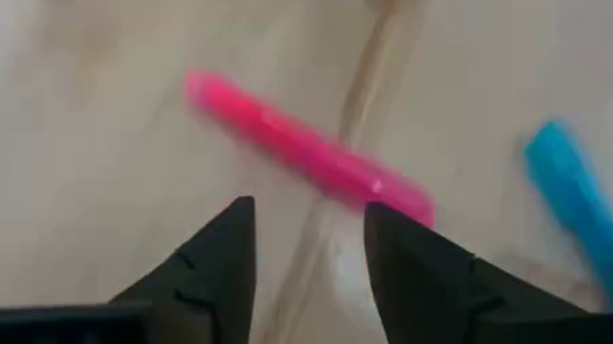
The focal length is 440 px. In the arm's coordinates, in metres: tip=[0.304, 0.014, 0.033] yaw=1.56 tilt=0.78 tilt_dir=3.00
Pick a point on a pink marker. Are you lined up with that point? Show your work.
Pink marker: at (305, 152)
Going straight down, the gripper lands at: (296, 242)
Offset right in the image ≈ 0.001 m
Offset up in the image ≈ 0.026 m
Image right, in the arm's axes = (cos(yaw), sin(yaw)) = (cos(1.56), sin(1.56)) = (0.011, 1.000)
Image up, in the arm's axes = (-sin(yaw), cos(yaw)) = (-1.000, 0.011)
Move = offset right × image right + offset up × image up = 0.001 × (0.011, 1.000) + 0.026 × (-1.000, 0.011) = (-0.026, 0.001) m
Target = tip + move = (0.304, 0.014) + (-0.026, 0.001) = (0.278, 0.015) m
Distance to move = √((-0.026)² + 0.001²) = 0.026 m
Lined up (within 0.02 m)? 0.026 ≥ 0.02, so no
